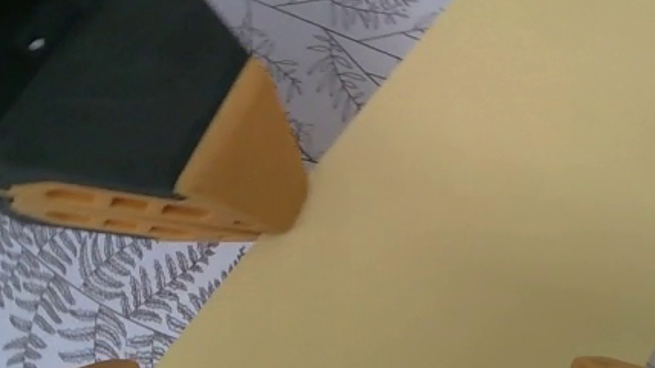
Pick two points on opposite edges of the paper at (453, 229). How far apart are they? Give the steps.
Real size ≈ 11.2 cm
Edges: (330, 147), (647, 359)
Apparent size = √((647 - 330)² + (359 - 147)²) = 381 px
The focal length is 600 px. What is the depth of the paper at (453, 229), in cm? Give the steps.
Distance from the camera = focal length × real size / apparent size = 600 × 11.2 / 381 = 17.6 cm
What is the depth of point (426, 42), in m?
0.21
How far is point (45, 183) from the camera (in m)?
0.11
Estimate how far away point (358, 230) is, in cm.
19.0
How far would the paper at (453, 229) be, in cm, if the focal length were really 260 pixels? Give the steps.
Distance from the camera = focal length × real size / apparent size = 260 × 11.2 / 381 = 7.6 cm
